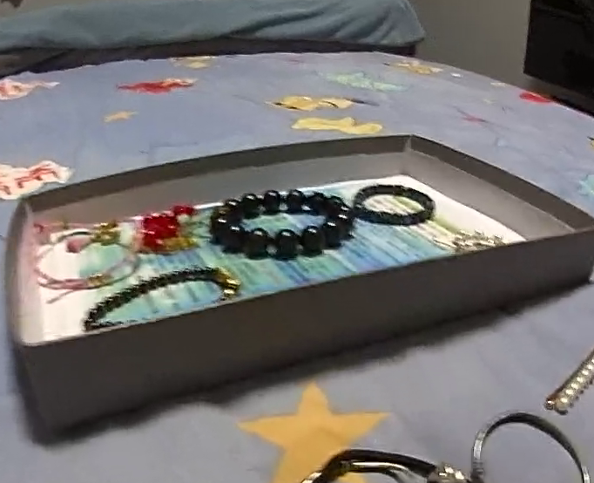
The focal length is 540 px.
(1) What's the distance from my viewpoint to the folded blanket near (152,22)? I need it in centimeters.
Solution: 118.8
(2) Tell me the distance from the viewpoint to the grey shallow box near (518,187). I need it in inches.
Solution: 13.1
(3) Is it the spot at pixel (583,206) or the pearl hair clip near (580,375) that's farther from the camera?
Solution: spot at pixel (583,206)
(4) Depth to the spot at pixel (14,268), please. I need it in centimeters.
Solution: 23.0
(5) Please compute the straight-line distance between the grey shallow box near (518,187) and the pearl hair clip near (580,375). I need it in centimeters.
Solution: 15.5
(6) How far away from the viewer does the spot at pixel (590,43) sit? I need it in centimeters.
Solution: 150.7
